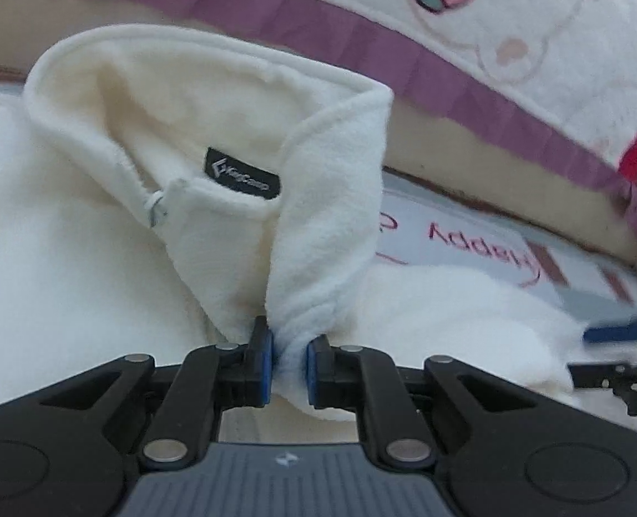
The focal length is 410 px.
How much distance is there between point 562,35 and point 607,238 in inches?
14.35

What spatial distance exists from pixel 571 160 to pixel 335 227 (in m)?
0.438

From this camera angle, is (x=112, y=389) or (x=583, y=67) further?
(x=583, y=67)

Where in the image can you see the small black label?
(243,173)

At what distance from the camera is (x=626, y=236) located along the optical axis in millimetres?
545

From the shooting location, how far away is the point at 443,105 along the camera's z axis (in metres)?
0.364

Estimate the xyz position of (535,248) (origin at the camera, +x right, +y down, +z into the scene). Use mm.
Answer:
(250, -9, 433)

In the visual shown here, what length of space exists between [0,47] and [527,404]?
1.405 feet

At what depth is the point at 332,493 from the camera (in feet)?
0.177

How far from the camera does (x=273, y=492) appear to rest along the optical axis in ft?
0.177

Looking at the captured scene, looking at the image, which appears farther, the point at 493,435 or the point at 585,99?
the point at 585,99

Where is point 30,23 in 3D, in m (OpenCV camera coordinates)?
(-0.240, -0.199, 0.248)

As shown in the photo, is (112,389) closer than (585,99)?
Yes

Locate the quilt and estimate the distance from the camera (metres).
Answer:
(529,1), 0.292 metres

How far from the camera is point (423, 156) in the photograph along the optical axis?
1.329ft

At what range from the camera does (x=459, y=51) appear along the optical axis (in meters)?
0.326

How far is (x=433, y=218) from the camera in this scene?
1.217 ft

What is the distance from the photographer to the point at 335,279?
130 mm

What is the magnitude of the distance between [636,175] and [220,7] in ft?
1.772

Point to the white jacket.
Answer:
[1,252]
